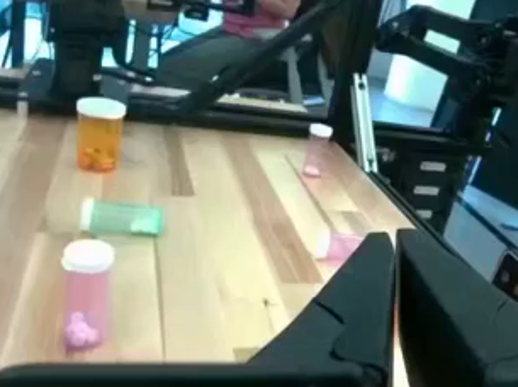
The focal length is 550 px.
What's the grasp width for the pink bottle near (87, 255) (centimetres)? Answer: 2.3 centimeters.
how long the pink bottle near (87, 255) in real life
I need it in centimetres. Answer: 6.5 centimeters.
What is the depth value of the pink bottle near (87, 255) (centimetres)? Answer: 31.4 centimeters.
